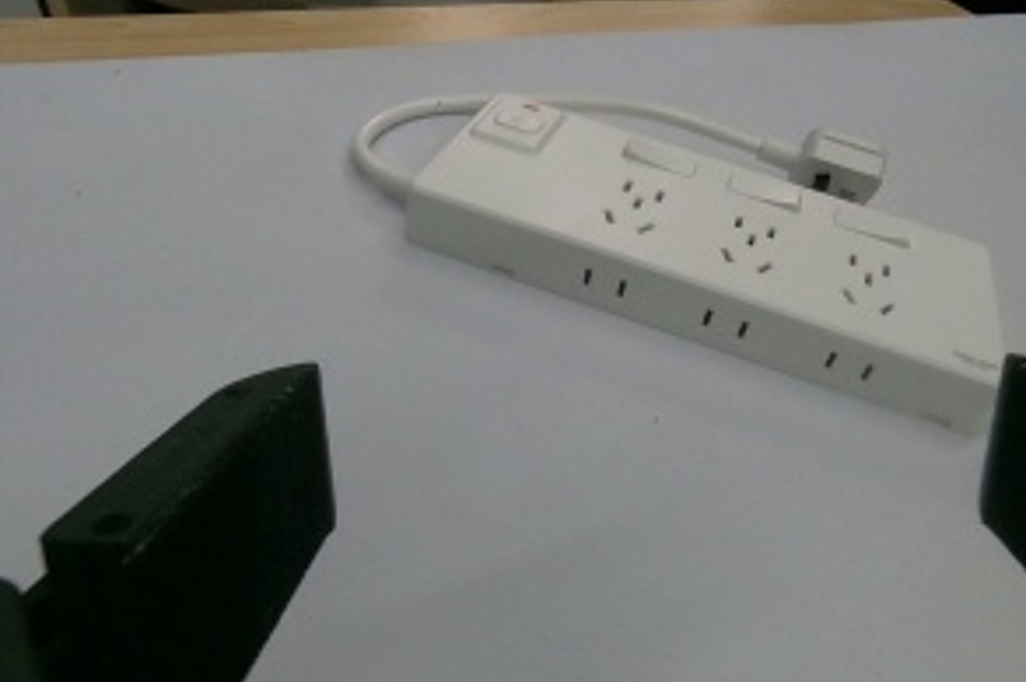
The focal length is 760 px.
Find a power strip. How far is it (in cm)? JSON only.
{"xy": [803, 281], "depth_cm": 26.4}
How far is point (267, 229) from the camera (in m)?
0.28
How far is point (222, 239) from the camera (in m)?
0.27
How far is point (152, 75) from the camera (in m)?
0.34
